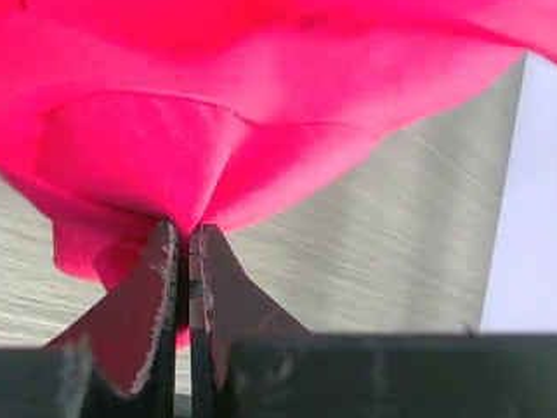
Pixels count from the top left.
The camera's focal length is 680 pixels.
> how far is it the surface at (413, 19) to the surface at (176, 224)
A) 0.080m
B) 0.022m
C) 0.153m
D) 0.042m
C
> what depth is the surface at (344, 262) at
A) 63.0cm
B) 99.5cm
A
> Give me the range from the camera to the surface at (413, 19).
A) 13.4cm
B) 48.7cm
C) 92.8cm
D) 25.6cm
D
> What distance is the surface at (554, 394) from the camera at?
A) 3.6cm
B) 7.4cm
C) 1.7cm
A
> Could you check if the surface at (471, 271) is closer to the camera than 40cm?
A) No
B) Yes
A
